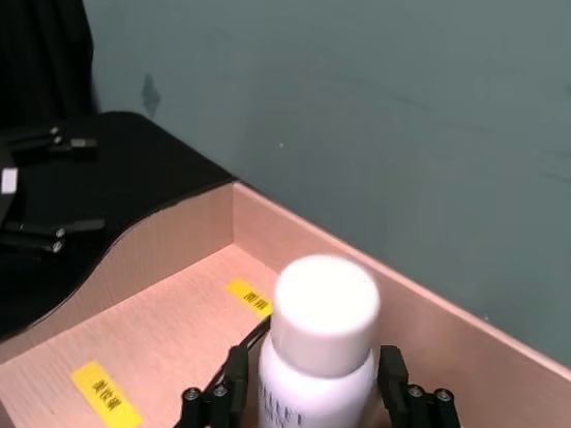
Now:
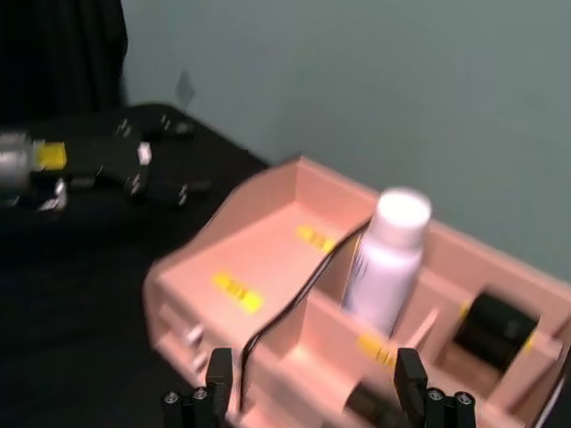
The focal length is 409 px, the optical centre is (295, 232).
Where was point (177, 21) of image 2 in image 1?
[136, 15]
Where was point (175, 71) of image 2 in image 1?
[139, 74]
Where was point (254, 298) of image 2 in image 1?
[132, 408]
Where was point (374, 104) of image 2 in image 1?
[354, 105]
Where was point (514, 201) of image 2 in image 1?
[546, 235]
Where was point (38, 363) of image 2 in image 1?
out of view
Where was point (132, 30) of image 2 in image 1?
[96, 30]
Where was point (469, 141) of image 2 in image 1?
[479, 151]
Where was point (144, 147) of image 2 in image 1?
[10, 170]
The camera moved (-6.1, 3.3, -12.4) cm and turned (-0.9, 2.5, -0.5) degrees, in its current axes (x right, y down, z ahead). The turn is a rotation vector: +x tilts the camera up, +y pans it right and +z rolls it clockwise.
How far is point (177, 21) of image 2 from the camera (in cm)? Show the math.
Same point in image 1: (136, 15)
Lens distortion: small
Without the rotation = (136, 15) rotated by (0.9, -2.5, 0.5) degrees = (116, 1)
Parallax in x = 116 - 177 = -61 px
Pixels from centre = 116 - 295 = -179 px
Depth = (focal length · move right - pixels from centre · move ahead) / parallax = (409 · (-6.1) - (-179) · (-12.4)) / (-61) = (-2494.9 - 2219.6) / (-61) = -4714.5 / (-61) = 77.3 cm
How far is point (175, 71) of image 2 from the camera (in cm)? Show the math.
Same point in image 1: (139, 74)
Lens distortion: small
Without the rotation = (139, 74) rotated by (0.9, -2.5, 0.5) degrees = (119, 62)
Parallax in x = 119 - 175 = -56 px
Pixels from centre = 119 - 295 = -176 px
Depth = (focal length · move right - pixels from centre · move ahead) / parallax = (409 · (-6.1) - (-176) · (-12.4)) / (-56) = (-2494.9 - 2182.4) / (-56) = -4677.3 / (-56) = 83.5 cm
